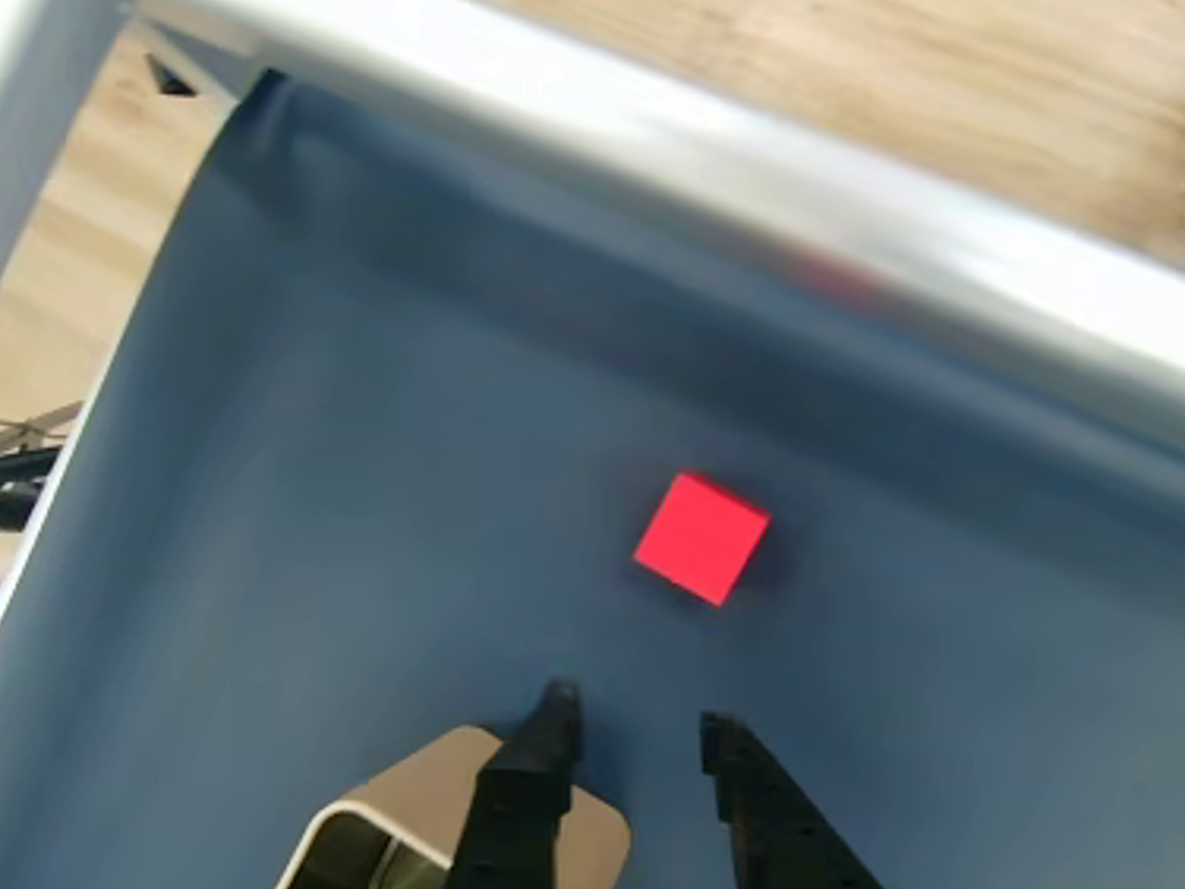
estimated width of the red cube: 3 centimeters
the red cube camera depth: 22 centimeters
